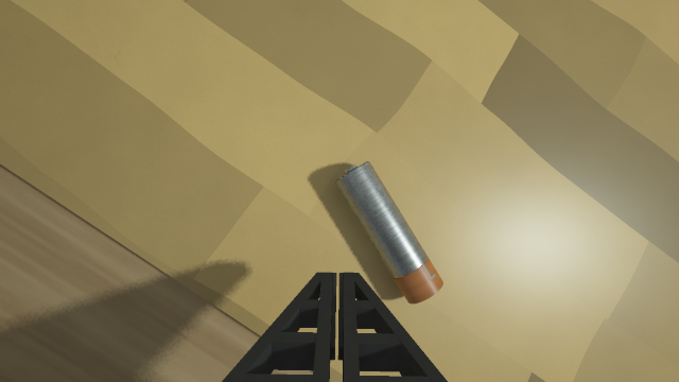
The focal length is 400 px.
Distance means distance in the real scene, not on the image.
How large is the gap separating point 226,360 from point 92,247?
0.058 meters

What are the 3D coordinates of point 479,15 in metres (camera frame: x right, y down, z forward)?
(0.057, -0.072, 0.163)

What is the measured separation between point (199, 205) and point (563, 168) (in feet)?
0.468

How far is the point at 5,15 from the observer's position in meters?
0.131

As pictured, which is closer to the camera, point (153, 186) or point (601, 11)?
point (153, 186)

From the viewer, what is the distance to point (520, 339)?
0.152 metres

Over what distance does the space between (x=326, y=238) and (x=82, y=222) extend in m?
0.081

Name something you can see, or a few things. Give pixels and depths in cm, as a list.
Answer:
- battery (389, 232): 13.3 cm

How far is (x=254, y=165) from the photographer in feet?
0.462

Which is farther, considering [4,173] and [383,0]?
[383,0]

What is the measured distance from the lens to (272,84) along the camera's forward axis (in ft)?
0.475

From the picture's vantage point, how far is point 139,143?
5.30 inches

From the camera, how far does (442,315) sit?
148 millimetres

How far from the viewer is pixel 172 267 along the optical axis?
0.132 meters

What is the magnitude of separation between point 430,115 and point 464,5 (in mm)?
49

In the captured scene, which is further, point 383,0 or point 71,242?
point 383,0

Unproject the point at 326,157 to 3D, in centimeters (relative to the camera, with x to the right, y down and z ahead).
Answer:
(-0.5, -1.2, 14.6)

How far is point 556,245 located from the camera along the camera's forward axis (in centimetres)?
15.9
